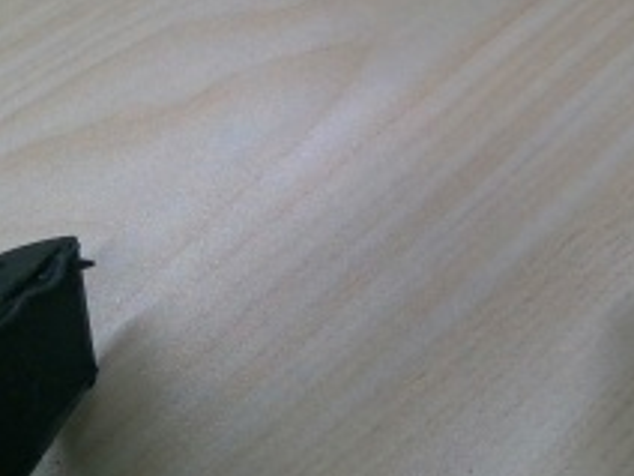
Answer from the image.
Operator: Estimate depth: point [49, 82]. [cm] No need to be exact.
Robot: 13 cm.
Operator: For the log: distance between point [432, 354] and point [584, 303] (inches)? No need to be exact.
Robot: 1 in.
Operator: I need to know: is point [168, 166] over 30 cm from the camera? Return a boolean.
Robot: False
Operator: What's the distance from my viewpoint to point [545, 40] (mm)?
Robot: 126 mm.
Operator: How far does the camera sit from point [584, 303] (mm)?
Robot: 104 mm.
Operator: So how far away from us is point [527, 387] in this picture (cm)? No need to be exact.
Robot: 10 cm.
